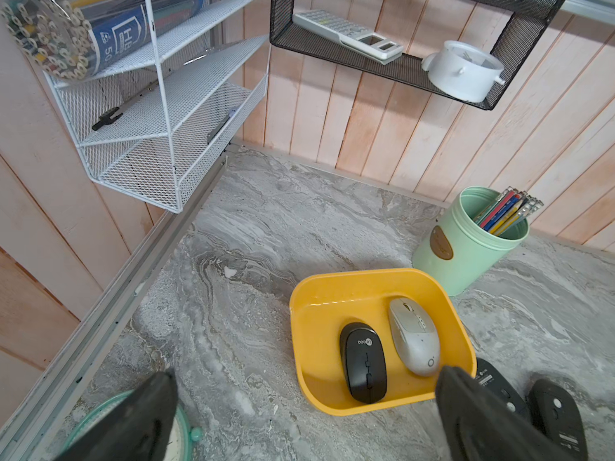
How broad is the white mouse in inches? Answer in JSON.
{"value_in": 2.4}
Estimate depth: the white mouse. Measure in inches. Answer in JSON.
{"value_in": 15.0}
depth from camera for the green cup
Measure in inches. Answer in JSON.
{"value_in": 16.1}
